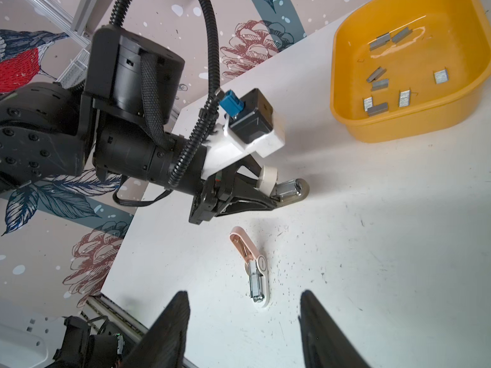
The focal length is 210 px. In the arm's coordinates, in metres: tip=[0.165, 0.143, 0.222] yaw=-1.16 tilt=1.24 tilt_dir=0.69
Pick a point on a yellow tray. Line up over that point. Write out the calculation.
Yellow tray: pixel (451, 41)
Where the gripper would land: (369, 332)
Gap right in the picture ≈ 0.223 m
Gap up in the picture ≈ 0.310 m
Picture right, in the arm's axes = (cos(yaw), sin(yaw)) = (cos(-1.16), sin(-1.16)) = (0.399, -0.917)
Picture up, in the arm's axes = (-sin(yaw), cos(yaw)) = (0.917, 0.399)
Move = gap right * picture right + gap up * picture up = 0.223 * (0.399, -0.917) + 0.310 * (0.917, 0.399) = (0.373, -0.081) m
Goal = tip + move = (0.165, 0.143) + (0.373, -0.081) = (0.538, 0.062) m
Distance to move = sqrt(0.373^2 + (-0.081)^2) = 0.382 m
Already lined up (within 0.02 m)? 0.382 >= 0.02, so no
